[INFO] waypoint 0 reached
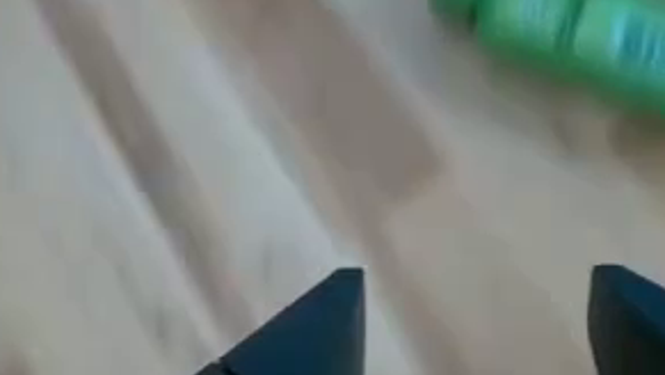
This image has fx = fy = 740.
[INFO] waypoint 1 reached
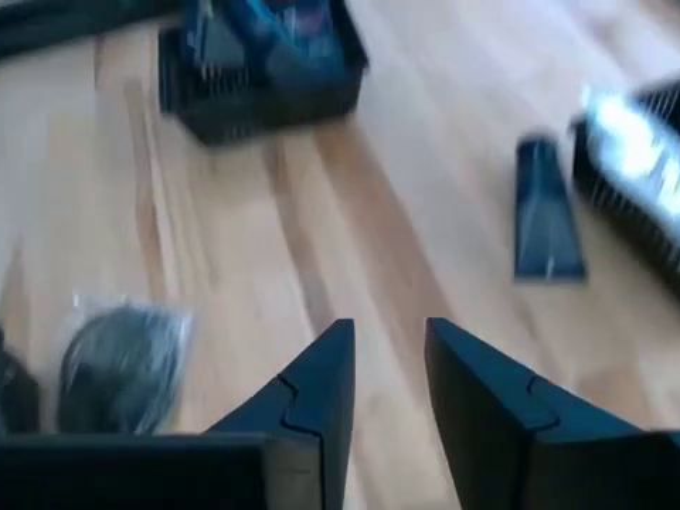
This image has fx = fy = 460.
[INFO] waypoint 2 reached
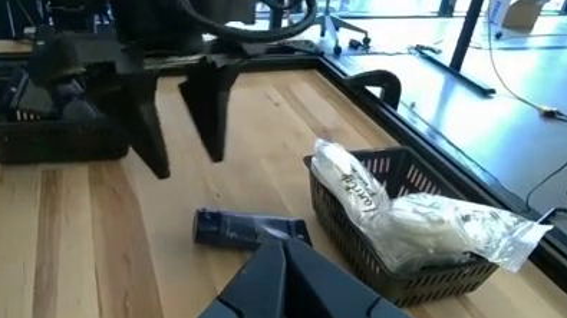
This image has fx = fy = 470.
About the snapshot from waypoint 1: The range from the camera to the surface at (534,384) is 3 in.
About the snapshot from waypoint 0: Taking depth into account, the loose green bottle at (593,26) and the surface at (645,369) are 6 in apart.
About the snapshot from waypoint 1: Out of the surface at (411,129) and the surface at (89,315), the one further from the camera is the surface at (411,129).
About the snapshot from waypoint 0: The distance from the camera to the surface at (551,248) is 9 in.
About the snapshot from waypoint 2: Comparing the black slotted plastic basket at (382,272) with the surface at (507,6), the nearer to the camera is the black slotted plastic basket at (382,272).
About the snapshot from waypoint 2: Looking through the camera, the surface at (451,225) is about 13 in away.
